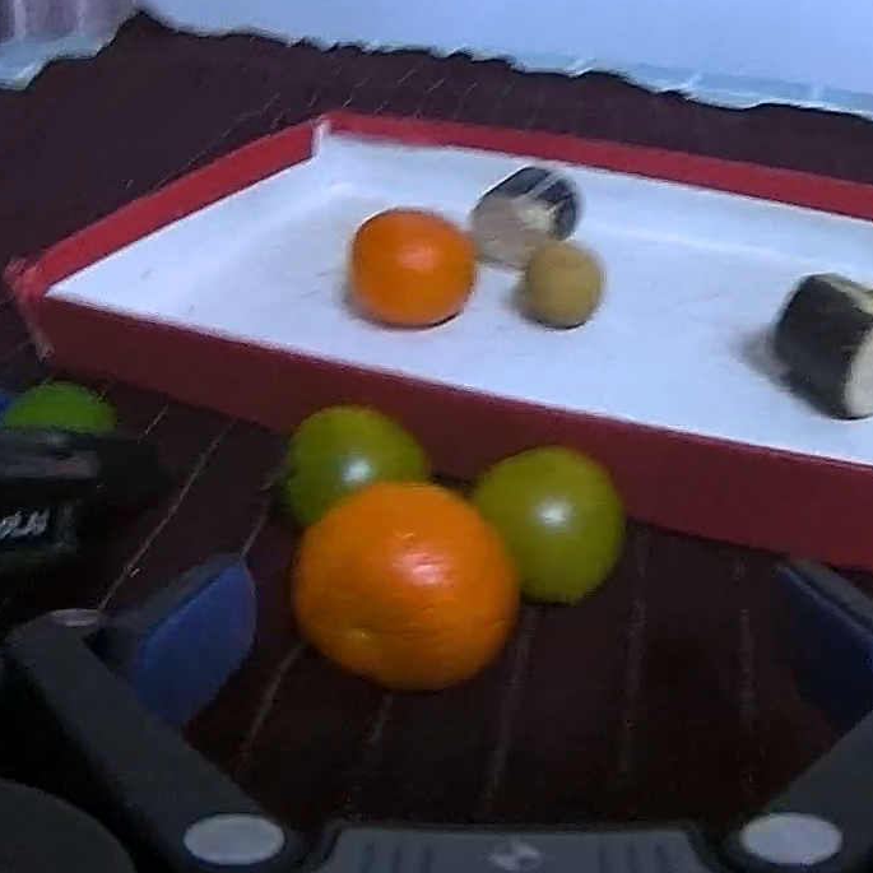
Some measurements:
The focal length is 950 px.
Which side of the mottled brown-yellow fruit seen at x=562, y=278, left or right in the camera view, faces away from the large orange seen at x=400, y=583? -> Right.
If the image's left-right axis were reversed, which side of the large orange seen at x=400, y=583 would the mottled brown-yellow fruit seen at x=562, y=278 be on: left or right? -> Left.
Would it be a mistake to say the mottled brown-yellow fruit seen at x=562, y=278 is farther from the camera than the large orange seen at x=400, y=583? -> No.
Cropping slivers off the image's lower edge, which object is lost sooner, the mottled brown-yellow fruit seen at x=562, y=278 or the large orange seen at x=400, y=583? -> The large orange.
